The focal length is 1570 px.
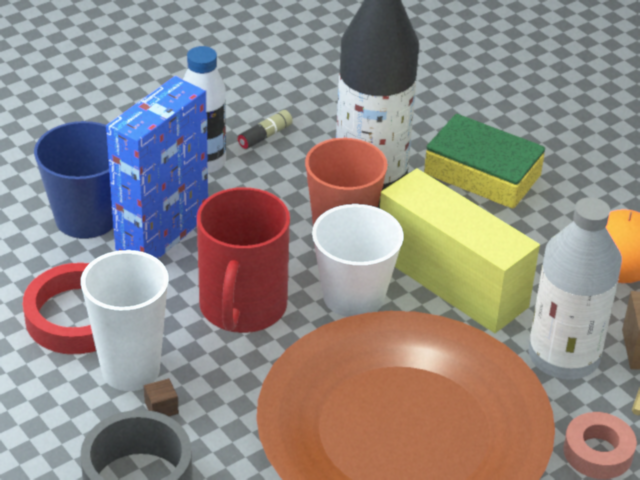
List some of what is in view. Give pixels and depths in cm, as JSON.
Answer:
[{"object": "cup", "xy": [127, 328], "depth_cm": 135.7}, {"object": "mug", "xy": [243, 272], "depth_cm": 143.0}]

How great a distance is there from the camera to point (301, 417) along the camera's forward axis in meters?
1.393

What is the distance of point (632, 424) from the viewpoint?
141.2cm

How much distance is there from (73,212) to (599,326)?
20.46 inches

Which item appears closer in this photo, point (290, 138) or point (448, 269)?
point (448, 269)

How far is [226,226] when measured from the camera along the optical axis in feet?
4.909

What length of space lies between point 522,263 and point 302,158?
1.054ft

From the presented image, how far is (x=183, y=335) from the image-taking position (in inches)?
58.14

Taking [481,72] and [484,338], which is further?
[481,72]

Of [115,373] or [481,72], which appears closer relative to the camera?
[115,373]

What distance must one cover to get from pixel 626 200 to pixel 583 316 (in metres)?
0.285

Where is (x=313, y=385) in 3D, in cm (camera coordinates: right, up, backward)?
(-0.6, -13.1, -142.2)

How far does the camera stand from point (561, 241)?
1378mm

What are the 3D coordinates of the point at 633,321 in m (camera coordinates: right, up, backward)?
(0.289, -0.075, -1.453)

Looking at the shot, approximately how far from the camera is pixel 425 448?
4.520 ft

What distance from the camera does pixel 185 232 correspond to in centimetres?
157.6

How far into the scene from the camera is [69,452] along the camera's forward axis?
1.366 m

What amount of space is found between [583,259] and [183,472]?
389mm
